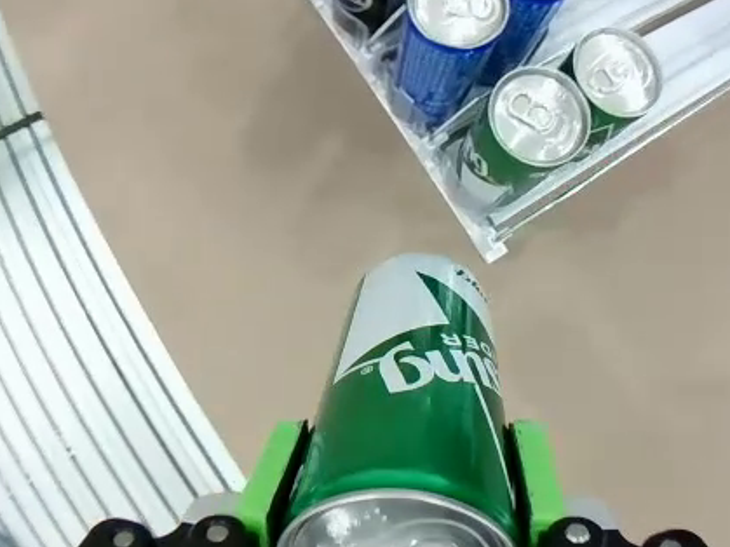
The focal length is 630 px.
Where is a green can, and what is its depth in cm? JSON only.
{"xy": [532, 124], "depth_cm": 29.3}
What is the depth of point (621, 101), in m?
0.297
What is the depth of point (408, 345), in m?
0.144
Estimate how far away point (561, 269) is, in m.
0.432
